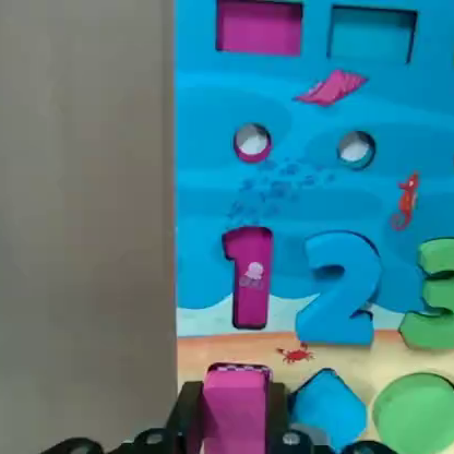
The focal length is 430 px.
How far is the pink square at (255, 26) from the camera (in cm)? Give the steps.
Actual size ≈ 2.4 cm
Edge pixels: (217, 25), (300, 28)
Size in pixels = √((300 − 217)² + (28 − 25)²) = 83 px
Distance from the camera = focal length × actual size / size in pixels = 430 × 2.4 / 83 = 12.4 cm
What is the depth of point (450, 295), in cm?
14.5
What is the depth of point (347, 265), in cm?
14.1
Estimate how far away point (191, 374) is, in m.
0.158
